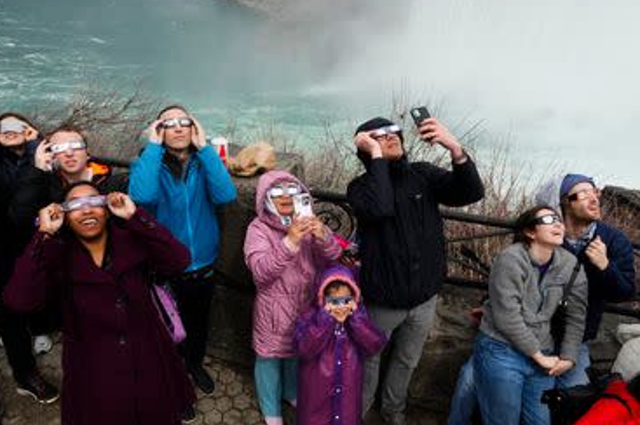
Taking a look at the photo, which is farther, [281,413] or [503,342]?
[281,413]

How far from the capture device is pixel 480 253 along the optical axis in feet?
17.6

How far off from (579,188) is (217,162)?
2276 mm

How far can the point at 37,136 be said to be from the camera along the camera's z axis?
146 inches

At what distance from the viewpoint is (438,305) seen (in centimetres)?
412

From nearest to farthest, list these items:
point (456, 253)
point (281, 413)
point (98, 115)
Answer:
point (281, 413) → point (456, 253) → point (98, 115)

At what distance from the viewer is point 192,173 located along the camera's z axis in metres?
3.43

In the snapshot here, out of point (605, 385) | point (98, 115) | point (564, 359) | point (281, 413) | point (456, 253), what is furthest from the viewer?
point (98, 115)

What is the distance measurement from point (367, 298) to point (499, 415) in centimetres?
107

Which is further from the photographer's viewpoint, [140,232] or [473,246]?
[473,246]

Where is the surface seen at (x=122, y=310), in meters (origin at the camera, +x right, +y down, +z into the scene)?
(-1.00, 0.50, 2.61)

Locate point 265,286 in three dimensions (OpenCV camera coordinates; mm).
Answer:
(-359, 495, 3421)

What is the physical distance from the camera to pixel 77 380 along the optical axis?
2656 mm

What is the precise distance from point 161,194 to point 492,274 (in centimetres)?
216

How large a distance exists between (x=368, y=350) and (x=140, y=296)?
1427 millimetres

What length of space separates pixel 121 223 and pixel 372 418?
2435 millimetres

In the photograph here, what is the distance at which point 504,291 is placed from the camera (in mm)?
3063

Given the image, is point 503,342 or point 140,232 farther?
point 503,342

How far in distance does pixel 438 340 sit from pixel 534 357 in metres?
0.84

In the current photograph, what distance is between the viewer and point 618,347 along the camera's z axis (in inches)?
151

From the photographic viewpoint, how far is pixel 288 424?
384cm

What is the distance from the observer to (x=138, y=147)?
8275mm

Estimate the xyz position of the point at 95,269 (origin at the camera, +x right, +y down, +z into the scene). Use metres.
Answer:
(-1.11, 0.28, 2.56)
